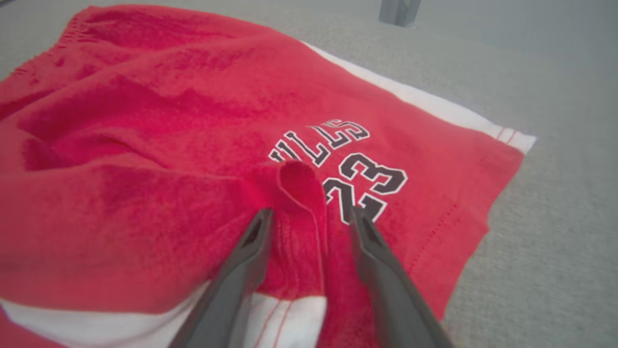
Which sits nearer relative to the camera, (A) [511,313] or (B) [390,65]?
(A) [511,313]

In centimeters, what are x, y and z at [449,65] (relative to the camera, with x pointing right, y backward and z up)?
(12.1, -20.0, 9.1)

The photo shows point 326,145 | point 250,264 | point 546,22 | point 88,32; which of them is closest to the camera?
point 250,264

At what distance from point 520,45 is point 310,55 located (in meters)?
0.534

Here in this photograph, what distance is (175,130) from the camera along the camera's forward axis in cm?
12.9

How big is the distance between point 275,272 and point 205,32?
0.512 ft

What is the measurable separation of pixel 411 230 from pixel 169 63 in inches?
6.08

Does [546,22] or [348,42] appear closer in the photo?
[348,42]

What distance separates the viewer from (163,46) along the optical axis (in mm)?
154

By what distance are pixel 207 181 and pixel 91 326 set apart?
6.4 centimetres

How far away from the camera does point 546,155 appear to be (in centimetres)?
14.3

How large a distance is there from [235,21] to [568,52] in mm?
618

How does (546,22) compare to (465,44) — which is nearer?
(465,44)

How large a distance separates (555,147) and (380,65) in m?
0.130

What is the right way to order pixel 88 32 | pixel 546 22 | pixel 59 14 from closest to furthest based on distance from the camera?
pixel 88 32, pixel 59 14, pixel 546 22

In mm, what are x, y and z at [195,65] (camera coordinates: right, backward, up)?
(-65, -139, 63)

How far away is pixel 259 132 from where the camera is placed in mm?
122

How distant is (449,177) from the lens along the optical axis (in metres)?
0.112

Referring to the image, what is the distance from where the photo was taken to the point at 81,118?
4.89 inches

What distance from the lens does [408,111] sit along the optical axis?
13.4cm

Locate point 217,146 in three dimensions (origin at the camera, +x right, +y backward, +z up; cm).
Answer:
(-4.4, -11.8, 1.3)

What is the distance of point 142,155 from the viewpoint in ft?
0.378

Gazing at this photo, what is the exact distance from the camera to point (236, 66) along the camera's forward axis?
0.472 ft
